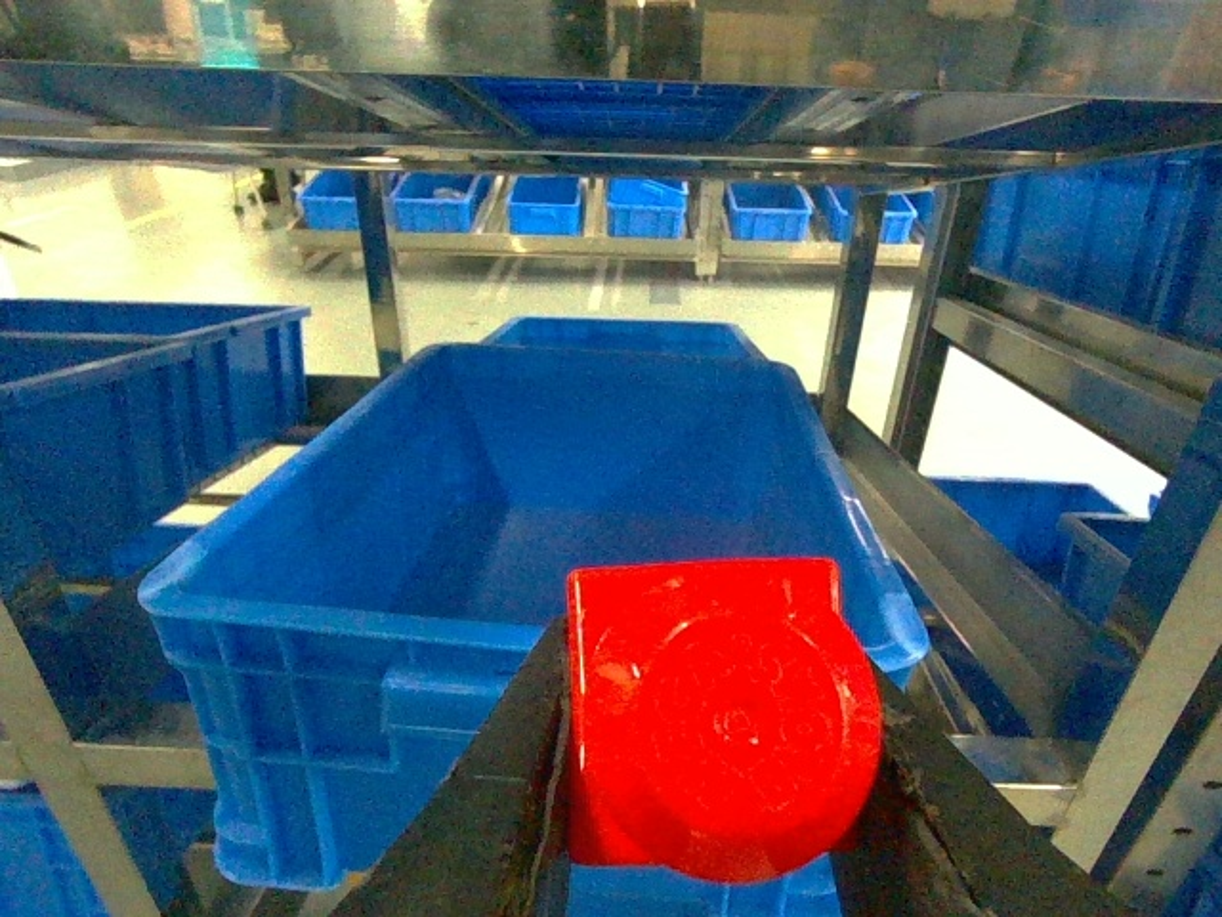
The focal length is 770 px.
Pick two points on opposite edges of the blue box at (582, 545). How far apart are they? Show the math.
Real size ≈ 37.6 cm
Edge pixels: (189, 685), (833, 456)
Apparent size = sqrt((833 - 189)^2 + (685 - 456)^2) = 684 px
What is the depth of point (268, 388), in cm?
100.4
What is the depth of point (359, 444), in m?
0.508
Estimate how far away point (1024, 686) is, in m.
0.566
